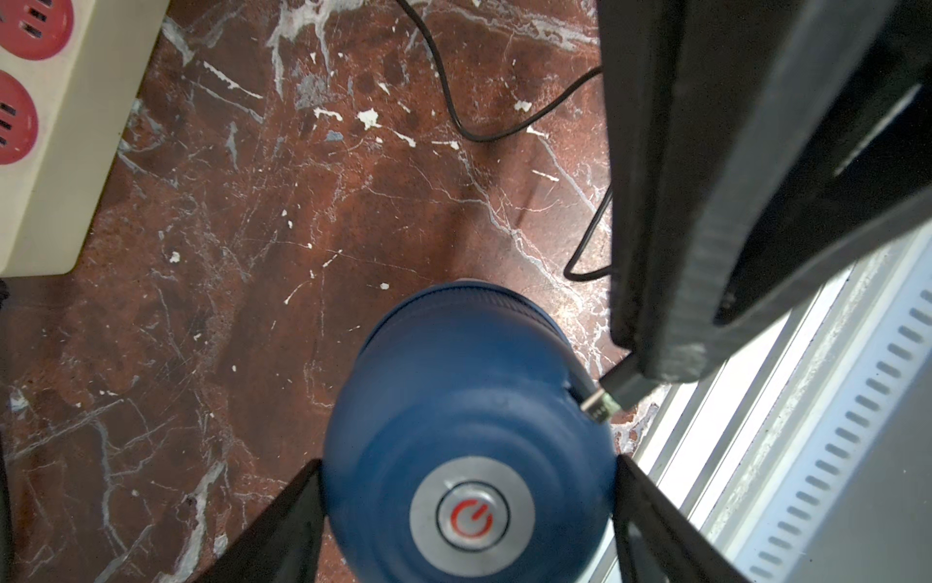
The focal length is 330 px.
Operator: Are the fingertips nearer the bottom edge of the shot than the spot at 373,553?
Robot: no
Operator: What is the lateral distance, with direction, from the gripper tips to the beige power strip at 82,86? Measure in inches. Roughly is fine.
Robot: left by 7 inches
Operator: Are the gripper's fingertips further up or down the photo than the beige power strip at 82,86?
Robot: down
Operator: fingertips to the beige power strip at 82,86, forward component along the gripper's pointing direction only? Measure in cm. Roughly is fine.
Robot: roughly 11 centimetres
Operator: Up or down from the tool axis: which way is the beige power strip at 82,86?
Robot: up
